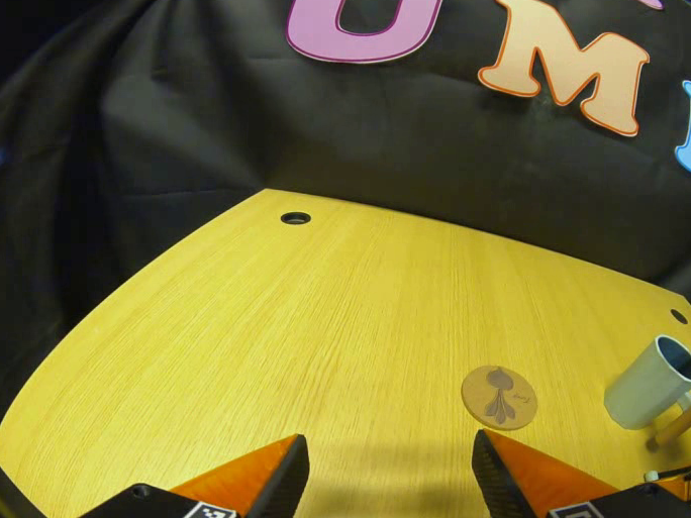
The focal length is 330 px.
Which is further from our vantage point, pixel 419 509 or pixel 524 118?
pixel 524 118

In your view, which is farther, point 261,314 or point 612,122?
point 612,122

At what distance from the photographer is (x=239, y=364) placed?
27.4 cm

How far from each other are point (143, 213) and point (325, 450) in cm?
72.3

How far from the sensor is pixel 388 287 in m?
0.409

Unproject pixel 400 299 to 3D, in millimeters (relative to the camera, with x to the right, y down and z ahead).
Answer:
(67, 56, 388)

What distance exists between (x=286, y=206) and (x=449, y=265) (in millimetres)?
343

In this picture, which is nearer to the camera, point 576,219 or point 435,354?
point 435,354

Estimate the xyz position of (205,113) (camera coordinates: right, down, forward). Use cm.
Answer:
(-30.2, -35.5, 57.3)

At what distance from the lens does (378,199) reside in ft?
2.124

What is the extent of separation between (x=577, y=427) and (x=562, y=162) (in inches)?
20.79

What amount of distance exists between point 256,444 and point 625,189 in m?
0.767

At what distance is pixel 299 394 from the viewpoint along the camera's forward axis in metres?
0.249

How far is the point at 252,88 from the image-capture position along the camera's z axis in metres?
0.562

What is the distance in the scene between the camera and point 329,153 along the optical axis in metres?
0.618

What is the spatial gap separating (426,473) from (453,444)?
0.123 ft

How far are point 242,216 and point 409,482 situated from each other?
21.11 inches

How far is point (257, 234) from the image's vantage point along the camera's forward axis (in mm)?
513

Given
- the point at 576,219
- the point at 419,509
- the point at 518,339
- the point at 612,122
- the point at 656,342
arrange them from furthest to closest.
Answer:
the point at 576,219
the point at 612,122
the point at 518,339
the point at 656,342
the point at 419,509

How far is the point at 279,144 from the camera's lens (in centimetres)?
62.7

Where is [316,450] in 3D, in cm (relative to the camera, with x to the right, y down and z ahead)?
(-2.7, 15.8, 19.9)

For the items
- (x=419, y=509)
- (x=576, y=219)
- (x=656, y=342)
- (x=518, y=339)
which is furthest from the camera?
(x=576, y=219)

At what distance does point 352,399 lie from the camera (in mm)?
247
